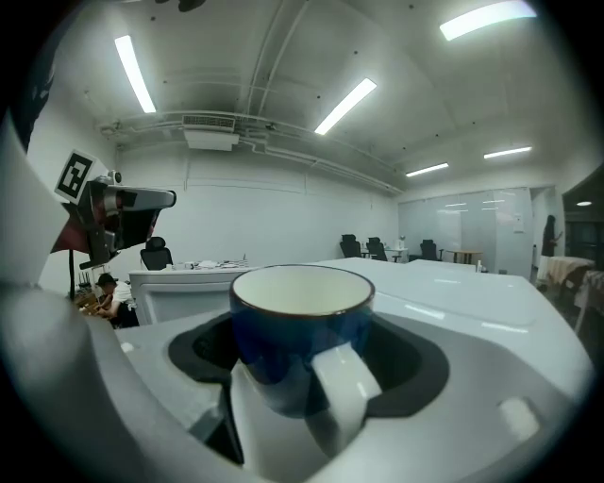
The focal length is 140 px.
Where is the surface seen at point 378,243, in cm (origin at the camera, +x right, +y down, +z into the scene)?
(197.1, 9.3, 342.6)

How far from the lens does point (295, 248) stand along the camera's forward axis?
136.09 inches

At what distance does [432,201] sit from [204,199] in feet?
21.740

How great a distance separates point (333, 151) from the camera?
379.2cm

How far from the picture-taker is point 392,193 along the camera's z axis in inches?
203.63

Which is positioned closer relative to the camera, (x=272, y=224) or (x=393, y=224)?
(x=272, y=224)

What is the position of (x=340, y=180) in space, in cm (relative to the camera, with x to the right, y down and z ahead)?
(112.3, -178.5, 400.4)

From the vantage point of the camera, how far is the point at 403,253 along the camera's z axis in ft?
10.985

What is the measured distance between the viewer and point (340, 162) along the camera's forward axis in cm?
392.2

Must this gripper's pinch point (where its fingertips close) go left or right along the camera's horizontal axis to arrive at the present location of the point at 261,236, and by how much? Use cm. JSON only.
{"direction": "left", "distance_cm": 90.0}

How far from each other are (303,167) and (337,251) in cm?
248.1

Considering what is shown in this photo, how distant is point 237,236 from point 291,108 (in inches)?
116.45

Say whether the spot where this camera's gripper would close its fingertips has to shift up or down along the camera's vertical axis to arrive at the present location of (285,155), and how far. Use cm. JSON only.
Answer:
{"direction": "up", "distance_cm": 186.3}

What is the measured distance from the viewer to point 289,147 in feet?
10.517

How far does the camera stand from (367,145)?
145.07 inches

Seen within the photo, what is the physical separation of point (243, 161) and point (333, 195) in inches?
99.10

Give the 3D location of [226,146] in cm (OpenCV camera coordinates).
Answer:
(-153.6, -188.1, 235.6)

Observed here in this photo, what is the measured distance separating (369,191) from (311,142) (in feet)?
8.435

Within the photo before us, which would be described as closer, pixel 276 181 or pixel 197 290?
pixel 197 290

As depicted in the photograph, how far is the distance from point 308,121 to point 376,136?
195.7 centimetres

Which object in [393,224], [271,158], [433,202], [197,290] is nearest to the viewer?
[197,290]

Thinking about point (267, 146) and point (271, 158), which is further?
point (271, 158)

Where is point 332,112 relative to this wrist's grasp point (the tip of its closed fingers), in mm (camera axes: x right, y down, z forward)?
(436, -1880, 1506)

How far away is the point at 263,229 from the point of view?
3.111m

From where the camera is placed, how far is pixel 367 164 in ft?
14.453

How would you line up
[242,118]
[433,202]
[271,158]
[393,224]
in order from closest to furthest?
[242,118]
[271,158]
[433,202]
[393,224]

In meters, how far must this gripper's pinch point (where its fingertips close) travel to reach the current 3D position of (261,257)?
3.165
